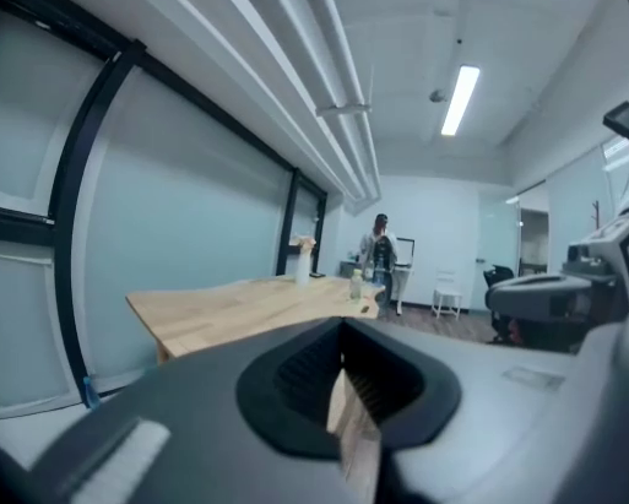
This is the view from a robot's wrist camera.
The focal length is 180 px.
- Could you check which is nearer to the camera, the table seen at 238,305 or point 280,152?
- The table seen at 238,305
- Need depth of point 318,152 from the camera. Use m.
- Roughly 1.824 m
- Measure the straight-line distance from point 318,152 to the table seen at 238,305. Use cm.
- Roughly 172.0 cm
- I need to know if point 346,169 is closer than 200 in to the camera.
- Yes
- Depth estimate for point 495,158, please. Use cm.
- Roughly 254.2 cm
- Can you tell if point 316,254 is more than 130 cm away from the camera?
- Yes
